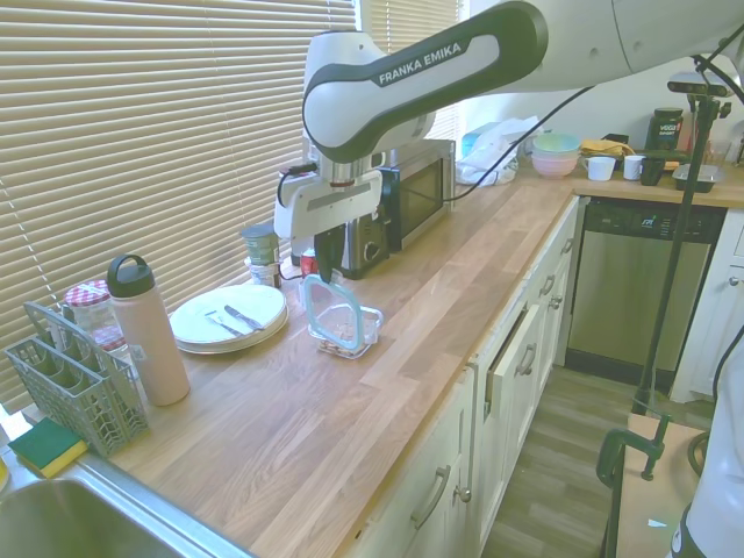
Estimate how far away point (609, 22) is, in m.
0.362
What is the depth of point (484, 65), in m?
0.390
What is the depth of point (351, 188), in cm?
67.4
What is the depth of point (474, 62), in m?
0.392
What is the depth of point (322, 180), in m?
0.616
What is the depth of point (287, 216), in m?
0.593
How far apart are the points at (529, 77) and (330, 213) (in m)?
0.332
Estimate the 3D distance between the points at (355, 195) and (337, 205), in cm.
4.0
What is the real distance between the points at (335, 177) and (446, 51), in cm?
25.0
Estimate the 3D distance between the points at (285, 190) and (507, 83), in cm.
29.9
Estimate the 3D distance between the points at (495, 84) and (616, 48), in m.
0.097
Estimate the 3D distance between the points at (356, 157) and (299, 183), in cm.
13.4
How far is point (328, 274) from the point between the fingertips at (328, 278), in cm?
1.9
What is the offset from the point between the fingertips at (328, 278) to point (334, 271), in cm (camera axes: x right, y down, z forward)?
1.0, -1.1, -1.2
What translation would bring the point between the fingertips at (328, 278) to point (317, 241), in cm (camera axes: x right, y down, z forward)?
-1.2, -5.6, -4.4
